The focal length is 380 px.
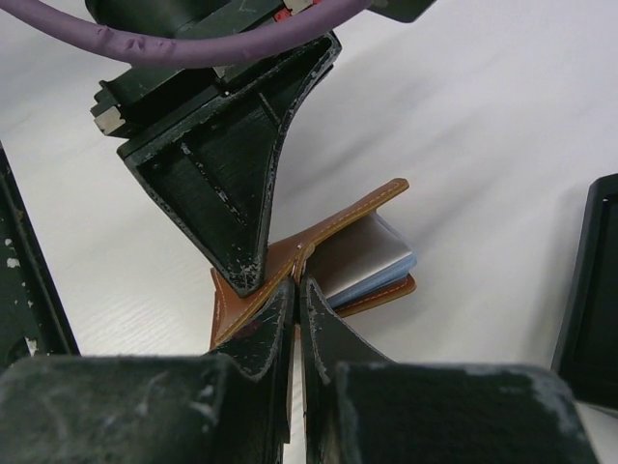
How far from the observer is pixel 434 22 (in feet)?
1.048

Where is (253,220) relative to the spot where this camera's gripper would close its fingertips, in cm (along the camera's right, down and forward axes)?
(-2.2, -2.7, 2.6)

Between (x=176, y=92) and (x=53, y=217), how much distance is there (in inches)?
7.21

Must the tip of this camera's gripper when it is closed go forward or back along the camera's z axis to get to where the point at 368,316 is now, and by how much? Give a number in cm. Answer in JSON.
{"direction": "forward", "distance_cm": 6.0}

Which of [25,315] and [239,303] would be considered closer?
[239,303]

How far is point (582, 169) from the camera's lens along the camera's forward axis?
239mm

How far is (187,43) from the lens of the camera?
11.3 centimetres

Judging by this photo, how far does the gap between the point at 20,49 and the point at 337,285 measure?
15.97 inches

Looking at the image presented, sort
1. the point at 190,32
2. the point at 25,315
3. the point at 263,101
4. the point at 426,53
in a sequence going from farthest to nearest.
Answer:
the point at 426,53 > the point at 25,315 > the point at 263,101 > the point at 190,32

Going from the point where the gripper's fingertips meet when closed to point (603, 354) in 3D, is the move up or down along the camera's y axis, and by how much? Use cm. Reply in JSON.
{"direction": "down", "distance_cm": 2.9}

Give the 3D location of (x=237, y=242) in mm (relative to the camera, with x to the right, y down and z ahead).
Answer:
(-33, 3, 177)

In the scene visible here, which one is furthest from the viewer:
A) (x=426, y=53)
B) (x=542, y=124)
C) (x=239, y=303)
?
(x=426, y=53)

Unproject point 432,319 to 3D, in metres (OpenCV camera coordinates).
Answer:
(0.067, 0.046, 0.205)

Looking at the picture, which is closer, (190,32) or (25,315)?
(190,32)

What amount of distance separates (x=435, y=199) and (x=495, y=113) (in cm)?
8.7

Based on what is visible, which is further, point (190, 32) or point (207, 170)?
point (207, 170)

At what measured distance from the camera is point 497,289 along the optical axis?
0.209m

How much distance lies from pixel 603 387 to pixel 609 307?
0.037 m

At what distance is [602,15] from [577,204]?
7.48 inches

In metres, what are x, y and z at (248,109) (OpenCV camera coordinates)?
(-0.025, -0.053, 0.159)

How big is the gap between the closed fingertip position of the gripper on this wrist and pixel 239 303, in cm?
4.8

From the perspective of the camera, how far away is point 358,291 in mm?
167

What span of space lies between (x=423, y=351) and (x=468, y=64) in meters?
0.225

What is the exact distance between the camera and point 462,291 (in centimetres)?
21.0

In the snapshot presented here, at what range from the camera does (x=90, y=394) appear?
32 millimetres

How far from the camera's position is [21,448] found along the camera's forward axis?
0.029 m

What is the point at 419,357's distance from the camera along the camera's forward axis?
197 mm
